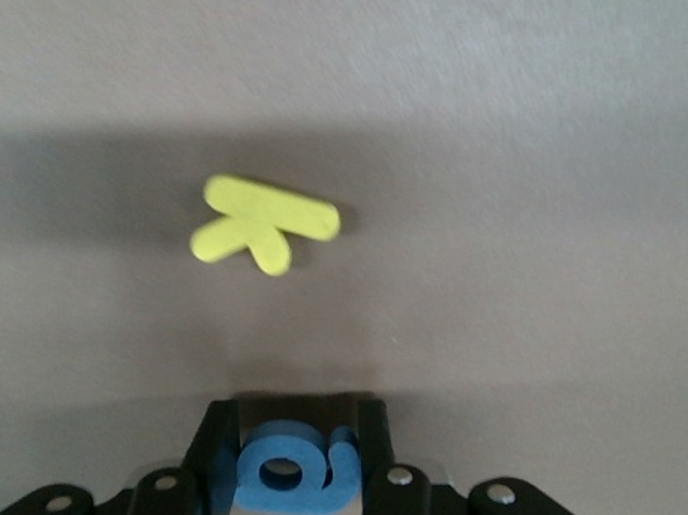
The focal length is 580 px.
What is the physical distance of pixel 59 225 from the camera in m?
0.149

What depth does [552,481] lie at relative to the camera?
0.556 ft

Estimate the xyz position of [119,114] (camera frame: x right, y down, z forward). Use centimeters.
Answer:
(-5.7, -3.6, 14.3)

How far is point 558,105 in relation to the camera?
0.472ft

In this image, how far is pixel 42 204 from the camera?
0.485 ft

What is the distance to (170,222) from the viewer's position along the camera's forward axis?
15.0cm

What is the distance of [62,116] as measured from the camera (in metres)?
0.143

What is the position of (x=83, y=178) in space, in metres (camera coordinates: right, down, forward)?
(-0.067, -0.020, 0.146)

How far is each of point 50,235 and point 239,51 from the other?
6.9 centimetres

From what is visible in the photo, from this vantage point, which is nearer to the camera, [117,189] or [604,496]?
[117,189]

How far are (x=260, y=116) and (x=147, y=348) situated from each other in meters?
0.070

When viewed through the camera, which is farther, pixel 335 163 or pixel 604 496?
pixel 604 496

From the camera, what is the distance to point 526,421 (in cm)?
16.5

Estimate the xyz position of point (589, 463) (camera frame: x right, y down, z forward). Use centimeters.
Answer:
(7.0, 5.8, 16.8)

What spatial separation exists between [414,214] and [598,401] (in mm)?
74

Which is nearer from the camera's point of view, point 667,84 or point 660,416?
point 667,84

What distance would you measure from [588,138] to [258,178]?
3.32 inches

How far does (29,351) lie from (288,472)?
0.078 m

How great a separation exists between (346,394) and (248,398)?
0.027 meters

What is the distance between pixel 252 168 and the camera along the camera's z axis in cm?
14.7

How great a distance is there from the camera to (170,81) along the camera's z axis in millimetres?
141
